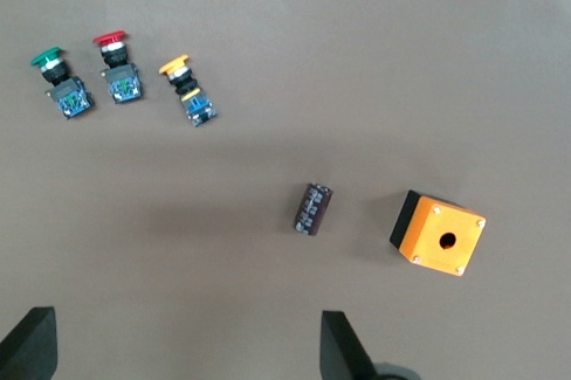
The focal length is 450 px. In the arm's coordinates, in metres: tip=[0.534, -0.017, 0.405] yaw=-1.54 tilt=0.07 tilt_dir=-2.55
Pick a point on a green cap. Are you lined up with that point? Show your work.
Green cap: pixel (52, 53)
Spot straight below the gripper: (198, 148)
Offset right in the picture ~ -0.162 m
Offset up in the picture ~ 0.115 m
Picture right, in the arm's axes = (cos(yaw), sin(yaw)) = (cos(-1.54), sin(-1.54)) = (0.031, -1.000)
Picture up, in the arm's axes = (-sin(yaw), cos(yaw)) = (1.000, 0.031)
Move = offset right * picture right + offset up * picture up = -0.162 * (0.031, -1.000) + 0.115 * (1.000, 0.031) = (0.110, 0.166) m
Target = tip + move = (0.534, -0.017) + (0.110, 0.166) = (0.644, 0.149) m
Length of the move = sqrt(0.110**2 + 0.166**2) = 0.199 m
Lined up (within 0.02 m)? 0.199 >= 0.02, so no
